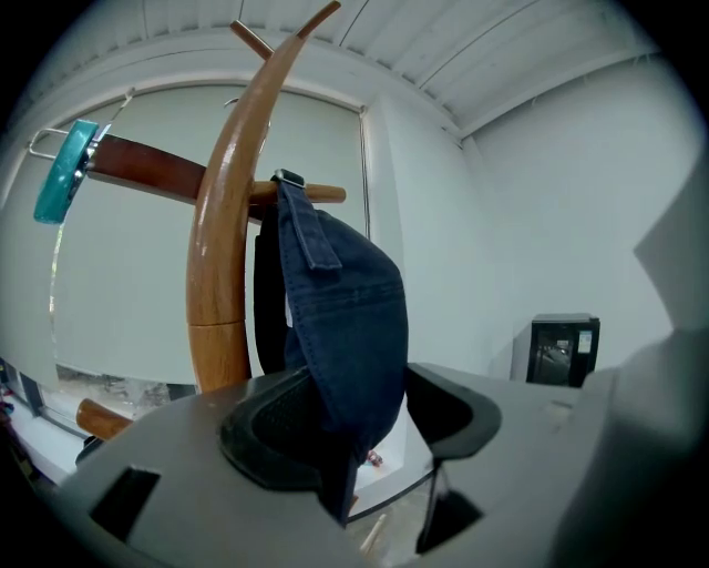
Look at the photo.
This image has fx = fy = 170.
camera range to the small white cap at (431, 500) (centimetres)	Small white cap not visible.
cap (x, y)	(342, 323)
